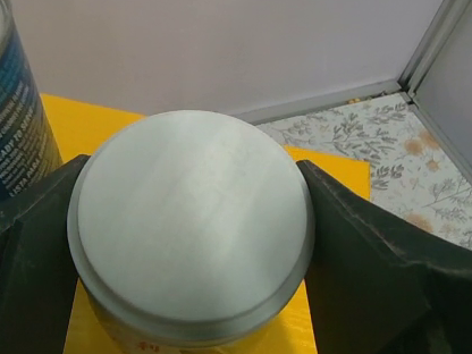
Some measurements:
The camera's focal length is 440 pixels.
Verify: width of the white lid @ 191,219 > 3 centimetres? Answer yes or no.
yes
